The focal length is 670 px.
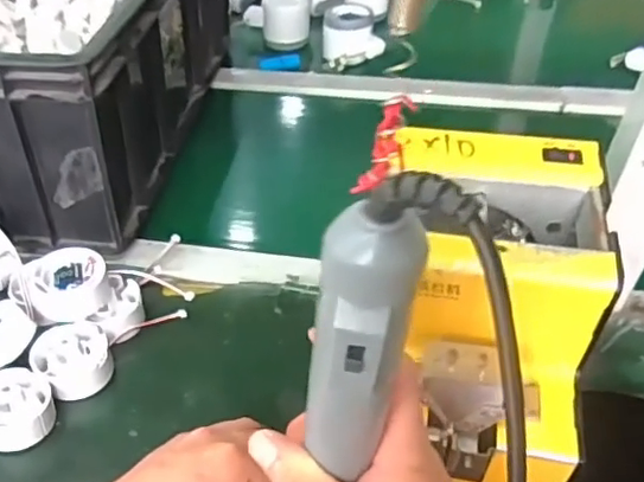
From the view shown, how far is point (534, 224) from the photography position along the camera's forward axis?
419 millimetres

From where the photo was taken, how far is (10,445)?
388 mm

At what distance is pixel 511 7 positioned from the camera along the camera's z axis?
3.592 feet

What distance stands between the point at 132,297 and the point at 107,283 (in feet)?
0.090

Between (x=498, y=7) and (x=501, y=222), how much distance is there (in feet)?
2.475

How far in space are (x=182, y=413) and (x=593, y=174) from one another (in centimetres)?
28.9

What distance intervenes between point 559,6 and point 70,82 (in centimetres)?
81.1

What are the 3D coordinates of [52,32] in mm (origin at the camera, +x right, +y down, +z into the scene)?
(-284, -212, 715)

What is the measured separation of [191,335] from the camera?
1.687 ft

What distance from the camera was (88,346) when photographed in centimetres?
46.2

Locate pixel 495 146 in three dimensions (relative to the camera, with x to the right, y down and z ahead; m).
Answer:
(0.096, -0.050, 0.418)

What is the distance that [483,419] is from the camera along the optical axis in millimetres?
343

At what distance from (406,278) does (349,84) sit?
65.1 centimetres

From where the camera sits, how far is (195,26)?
0.755 meters

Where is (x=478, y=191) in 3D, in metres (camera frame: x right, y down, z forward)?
(0.087, -0.024, 0.413)

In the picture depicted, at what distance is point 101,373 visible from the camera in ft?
1.448

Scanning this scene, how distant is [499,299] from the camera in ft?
0.616

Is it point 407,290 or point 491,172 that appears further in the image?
point 491,172

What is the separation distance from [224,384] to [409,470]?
27.7 centimetres
